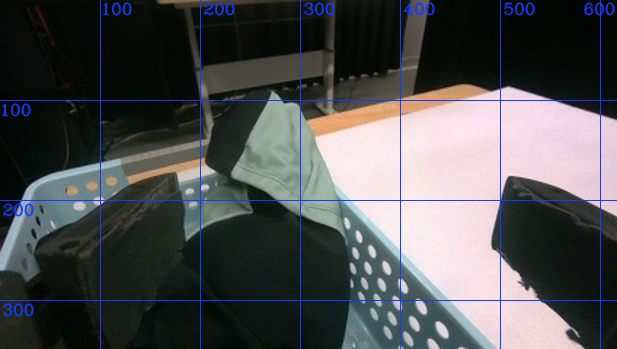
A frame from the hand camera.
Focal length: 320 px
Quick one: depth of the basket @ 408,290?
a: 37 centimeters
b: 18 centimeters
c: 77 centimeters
b

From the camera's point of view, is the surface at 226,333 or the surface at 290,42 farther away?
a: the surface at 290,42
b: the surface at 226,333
a

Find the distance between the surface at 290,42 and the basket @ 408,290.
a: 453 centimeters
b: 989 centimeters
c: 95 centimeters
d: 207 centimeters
d

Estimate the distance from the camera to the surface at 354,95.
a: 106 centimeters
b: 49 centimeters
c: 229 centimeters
c

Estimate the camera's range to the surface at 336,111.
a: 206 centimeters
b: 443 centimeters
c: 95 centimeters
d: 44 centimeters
a

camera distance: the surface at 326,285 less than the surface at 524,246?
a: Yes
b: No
b

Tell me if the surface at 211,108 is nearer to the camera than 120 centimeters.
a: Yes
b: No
b

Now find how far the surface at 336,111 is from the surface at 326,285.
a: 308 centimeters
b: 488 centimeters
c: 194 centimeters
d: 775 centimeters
c

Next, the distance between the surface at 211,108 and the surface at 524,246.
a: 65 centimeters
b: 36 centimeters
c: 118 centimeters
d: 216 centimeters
d

